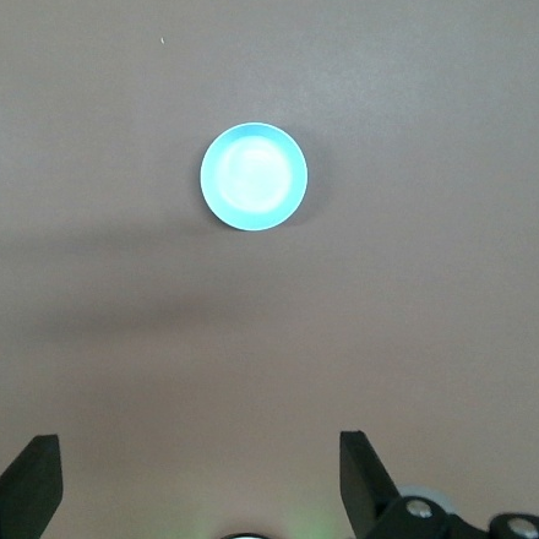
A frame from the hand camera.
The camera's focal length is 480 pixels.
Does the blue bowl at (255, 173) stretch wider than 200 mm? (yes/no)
No.
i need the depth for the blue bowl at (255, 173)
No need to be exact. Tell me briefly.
I'd estimate 558 mm.
